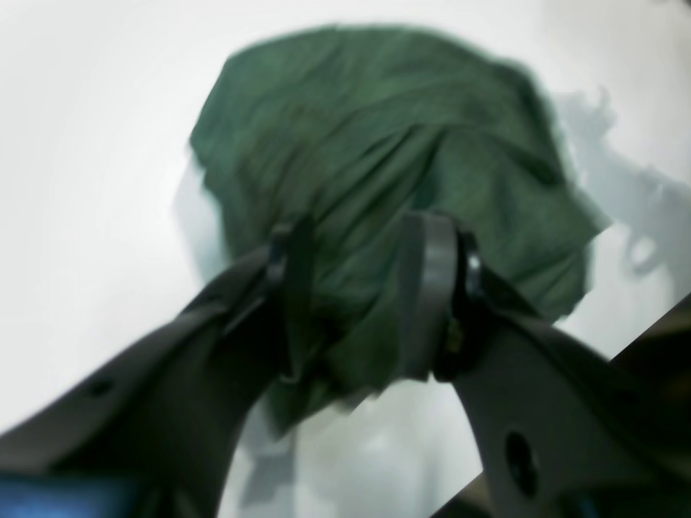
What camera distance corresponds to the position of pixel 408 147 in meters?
0.19

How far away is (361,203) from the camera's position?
0.604 ft

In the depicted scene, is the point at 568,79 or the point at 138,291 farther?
the point at 568,79

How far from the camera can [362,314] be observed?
177 mm

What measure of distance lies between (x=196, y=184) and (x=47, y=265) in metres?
0.07

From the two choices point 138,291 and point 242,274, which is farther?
point 138,291

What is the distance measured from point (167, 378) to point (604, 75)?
1.320 ft

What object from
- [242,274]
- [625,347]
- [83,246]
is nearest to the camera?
[242,274]

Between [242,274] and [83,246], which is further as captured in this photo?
[83,246]

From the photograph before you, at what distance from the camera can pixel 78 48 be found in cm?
19.3

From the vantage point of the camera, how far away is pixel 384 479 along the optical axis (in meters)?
0.20

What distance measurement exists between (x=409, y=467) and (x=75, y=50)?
266 millimetres

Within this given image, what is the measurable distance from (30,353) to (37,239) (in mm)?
47

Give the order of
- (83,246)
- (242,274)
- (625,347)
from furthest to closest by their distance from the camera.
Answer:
(625,347)
(83,246)
(242,274)

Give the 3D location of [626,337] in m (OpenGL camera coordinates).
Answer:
(0.211, -0.059, -0.278)

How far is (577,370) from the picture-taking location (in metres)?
0.06

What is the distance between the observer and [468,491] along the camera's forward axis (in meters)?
0.21

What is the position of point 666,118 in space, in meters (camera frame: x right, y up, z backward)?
(0.297, 0.131, -0.341)

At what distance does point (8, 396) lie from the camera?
15.8 cm

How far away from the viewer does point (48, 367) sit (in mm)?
164

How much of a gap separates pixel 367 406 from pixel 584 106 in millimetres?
290

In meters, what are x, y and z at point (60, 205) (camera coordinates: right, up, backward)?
(-0.123, 0.023, -0.177)
